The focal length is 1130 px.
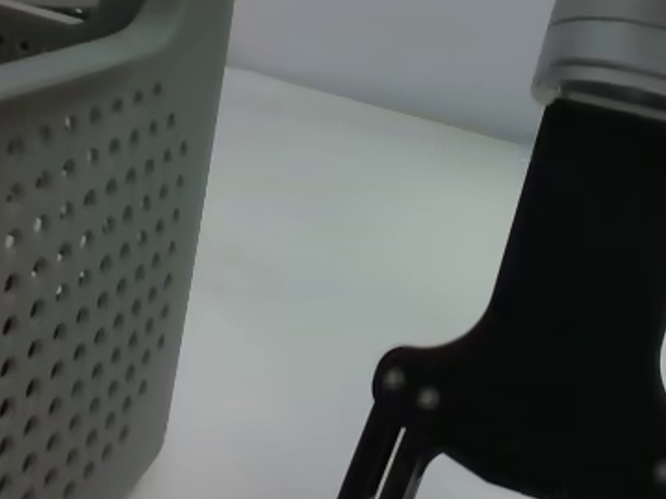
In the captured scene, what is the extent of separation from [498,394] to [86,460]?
0.113 metres

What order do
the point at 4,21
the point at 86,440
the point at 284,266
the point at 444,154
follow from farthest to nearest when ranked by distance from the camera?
the point at 444,154, the point at 284,266, the point at 4,21, the point at 86,440

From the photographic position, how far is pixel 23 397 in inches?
10.29

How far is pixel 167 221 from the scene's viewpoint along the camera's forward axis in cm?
31.8

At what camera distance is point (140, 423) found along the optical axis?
1.116 ft

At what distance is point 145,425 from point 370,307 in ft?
0.620

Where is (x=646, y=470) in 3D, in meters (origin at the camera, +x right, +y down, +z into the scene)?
(0.073, 0.051, 0.259)

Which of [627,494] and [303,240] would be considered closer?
[627,494]

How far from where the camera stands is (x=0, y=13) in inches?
15.22

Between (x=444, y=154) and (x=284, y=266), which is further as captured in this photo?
(x=444, y=154)

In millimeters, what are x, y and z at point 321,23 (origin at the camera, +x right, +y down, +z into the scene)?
(-8, -171, 854)

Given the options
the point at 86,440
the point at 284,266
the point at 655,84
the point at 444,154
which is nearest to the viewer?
the point at 655,84

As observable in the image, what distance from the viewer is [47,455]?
281mm

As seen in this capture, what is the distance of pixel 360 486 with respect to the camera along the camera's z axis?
281 millimetres

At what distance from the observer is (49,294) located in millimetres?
260

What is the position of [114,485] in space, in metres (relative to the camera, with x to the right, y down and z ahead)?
(-0.063, 0.069, 0.333)

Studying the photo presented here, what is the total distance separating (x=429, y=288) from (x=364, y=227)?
0.076 meters

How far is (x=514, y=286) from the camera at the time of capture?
0.267 meters

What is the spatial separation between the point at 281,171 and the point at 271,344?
0.219m

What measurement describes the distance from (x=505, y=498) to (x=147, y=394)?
13.5cm

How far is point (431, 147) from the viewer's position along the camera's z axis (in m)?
0.770

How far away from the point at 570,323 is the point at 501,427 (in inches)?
1.17

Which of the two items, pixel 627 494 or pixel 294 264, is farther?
pixel 294 264
